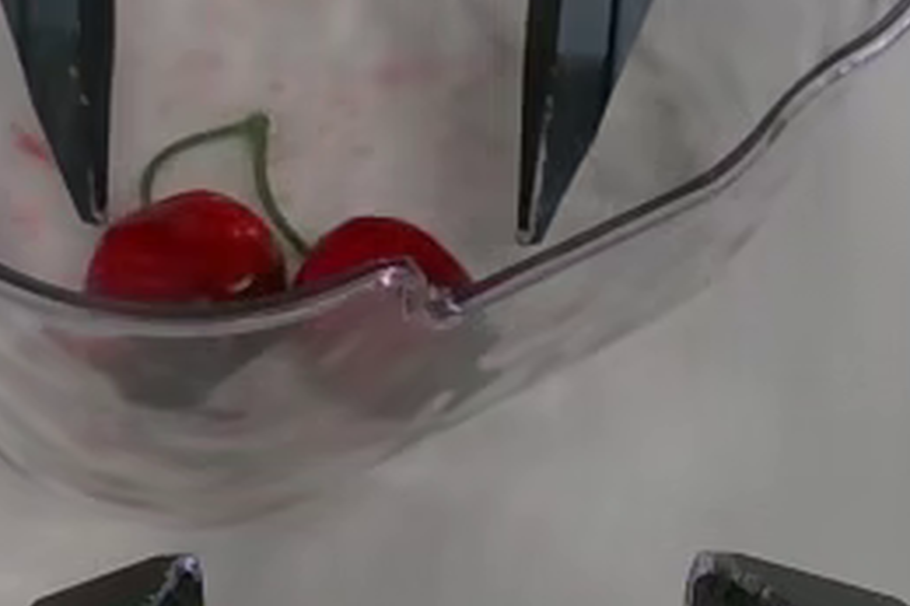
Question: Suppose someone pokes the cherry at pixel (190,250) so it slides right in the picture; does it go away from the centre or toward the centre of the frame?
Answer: toward the centre

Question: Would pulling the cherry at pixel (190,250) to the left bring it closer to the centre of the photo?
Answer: no

